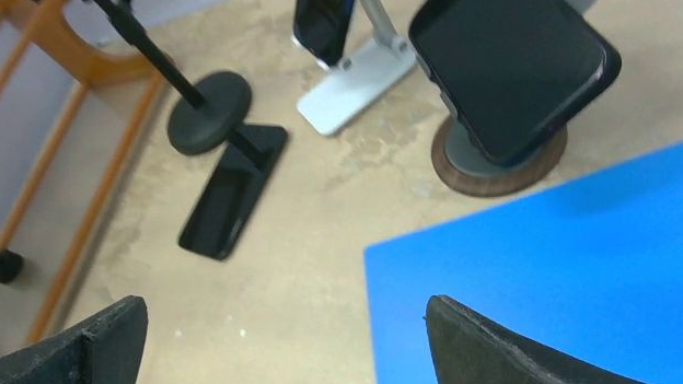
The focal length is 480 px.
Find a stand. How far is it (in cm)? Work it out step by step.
Location: (370, 71)
Opposite edges: (329, 134), (390, 19)
Size in pixels = √((390 - 329)² + (134 - 19)²) = 130 px
True size ≈ 11.0 cm
Depth = focal length × true size / size in pixels = 480 × 11.0 / 130 = 40.6 cm
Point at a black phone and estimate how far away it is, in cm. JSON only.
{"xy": [519, 62], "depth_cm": 25.2}
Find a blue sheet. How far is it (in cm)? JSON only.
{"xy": [600, 265], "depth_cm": 27.9}
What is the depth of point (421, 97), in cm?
40.7
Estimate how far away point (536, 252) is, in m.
0.301
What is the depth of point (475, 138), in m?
0.267
